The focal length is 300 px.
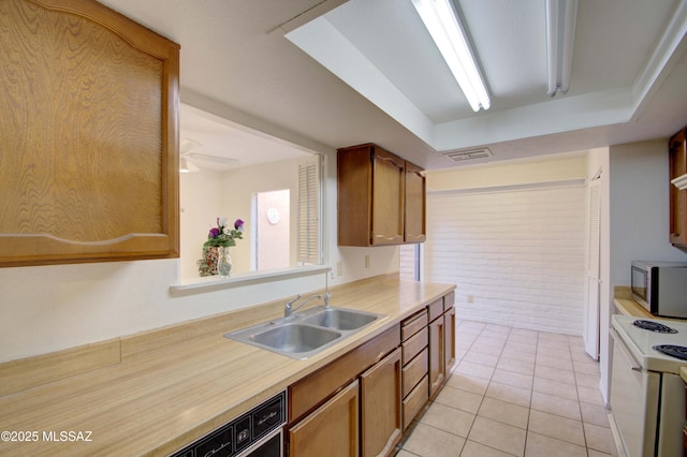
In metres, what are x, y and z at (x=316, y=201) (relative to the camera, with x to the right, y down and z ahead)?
(-0.23, -0.23, 2.50)

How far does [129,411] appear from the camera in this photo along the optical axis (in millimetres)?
881

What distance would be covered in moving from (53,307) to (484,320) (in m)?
4.79

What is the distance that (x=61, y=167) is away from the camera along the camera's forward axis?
83 centimetres

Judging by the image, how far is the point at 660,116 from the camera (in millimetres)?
1813

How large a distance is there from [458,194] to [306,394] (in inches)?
165

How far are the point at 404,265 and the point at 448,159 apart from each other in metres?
2.61

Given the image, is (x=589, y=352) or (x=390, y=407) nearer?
(x=390, y=407)

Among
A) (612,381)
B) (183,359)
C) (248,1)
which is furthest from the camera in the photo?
(612,381)

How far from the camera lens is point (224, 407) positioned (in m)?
0.90

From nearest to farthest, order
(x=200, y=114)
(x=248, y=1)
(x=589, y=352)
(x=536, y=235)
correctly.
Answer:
(x=248, y=1)
(x=200, y=114)
(x=589, y=352)
(x=536, y=235)

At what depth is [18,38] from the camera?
77cm

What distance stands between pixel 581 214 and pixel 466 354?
238 centimetres

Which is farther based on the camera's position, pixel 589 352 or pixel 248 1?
pixel 589 352

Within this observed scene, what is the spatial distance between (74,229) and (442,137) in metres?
2.42

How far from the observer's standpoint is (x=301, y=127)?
2.02m

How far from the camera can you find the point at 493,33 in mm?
1431

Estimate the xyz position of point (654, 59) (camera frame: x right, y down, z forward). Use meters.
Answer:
(1.54, -0.84, 1.51)

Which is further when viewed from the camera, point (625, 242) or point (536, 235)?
point (536, 235)

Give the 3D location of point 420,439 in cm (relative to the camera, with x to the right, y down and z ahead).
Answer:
(52, 143, 206)

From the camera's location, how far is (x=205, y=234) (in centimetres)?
486

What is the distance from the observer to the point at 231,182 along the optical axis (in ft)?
16.4

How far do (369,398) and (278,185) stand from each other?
11.0 ft
